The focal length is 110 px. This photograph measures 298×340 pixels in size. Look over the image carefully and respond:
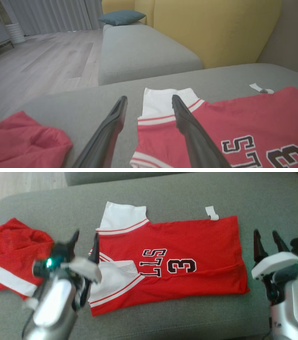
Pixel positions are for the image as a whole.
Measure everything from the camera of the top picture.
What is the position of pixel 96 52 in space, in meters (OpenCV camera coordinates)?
(-0.759, -0.524, 1.624)

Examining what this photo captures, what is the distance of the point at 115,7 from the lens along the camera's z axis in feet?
7.29

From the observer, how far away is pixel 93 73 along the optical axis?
1160mm

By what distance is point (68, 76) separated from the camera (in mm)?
1124

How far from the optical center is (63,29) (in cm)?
288.1

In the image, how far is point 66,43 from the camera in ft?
6.58

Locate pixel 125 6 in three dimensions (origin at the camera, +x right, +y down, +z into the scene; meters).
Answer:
(-0.463, -1.661, 2.250)

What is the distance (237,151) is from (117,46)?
0.73 metres

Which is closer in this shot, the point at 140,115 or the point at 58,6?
the point at 140,115

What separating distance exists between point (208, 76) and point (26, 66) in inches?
76.24

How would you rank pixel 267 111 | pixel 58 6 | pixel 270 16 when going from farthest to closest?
pixel 58 6 > pixel 270 16 > pixel 267 111

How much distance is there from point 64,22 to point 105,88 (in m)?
3.62

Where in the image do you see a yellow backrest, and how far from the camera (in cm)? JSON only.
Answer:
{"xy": [209, 30], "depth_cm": 59.4}

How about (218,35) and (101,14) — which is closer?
(218,35)

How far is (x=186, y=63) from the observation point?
0.59 metres

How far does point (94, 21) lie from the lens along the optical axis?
299.8 centimetres

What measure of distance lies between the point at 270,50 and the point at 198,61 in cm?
39.8

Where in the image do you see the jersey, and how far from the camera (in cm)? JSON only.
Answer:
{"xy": [232, 116], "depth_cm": 24.2}

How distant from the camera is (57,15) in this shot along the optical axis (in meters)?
2.67
